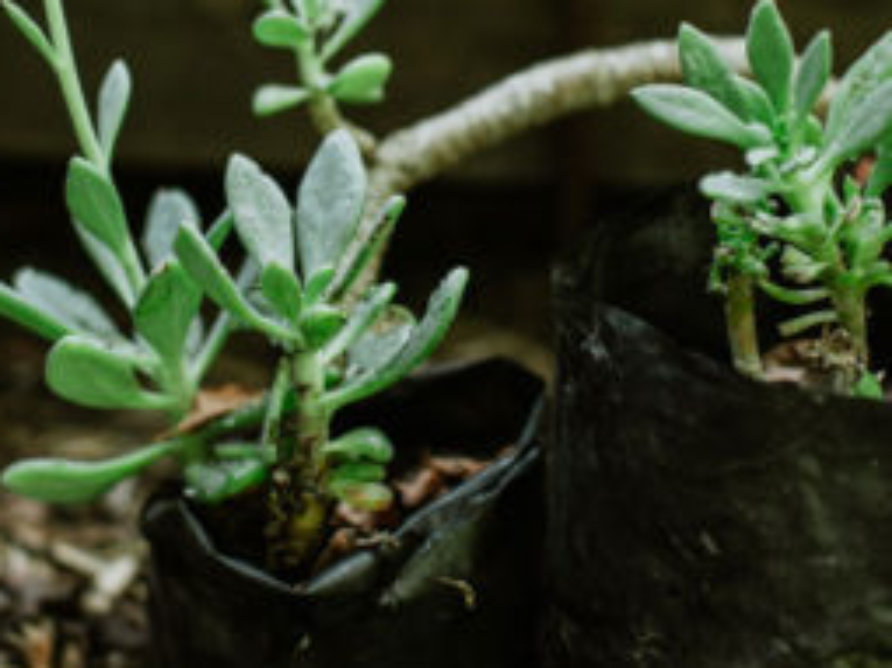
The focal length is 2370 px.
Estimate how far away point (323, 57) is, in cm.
73.3
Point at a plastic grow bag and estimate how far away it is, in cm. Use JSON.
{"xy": [369, 627], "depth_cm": 69.2}
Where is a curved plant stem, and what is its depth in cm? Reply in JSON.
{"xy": [522, 110], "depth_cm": 75.5}
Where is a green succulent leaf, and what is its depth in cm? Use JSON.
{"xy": [82, 473], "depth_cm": 68.4}
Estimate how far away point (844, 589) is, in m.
0.630
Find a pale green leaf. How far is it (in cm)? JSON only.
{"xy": [330, 201], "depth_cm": 69.0}
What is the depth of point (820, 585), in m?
0.631
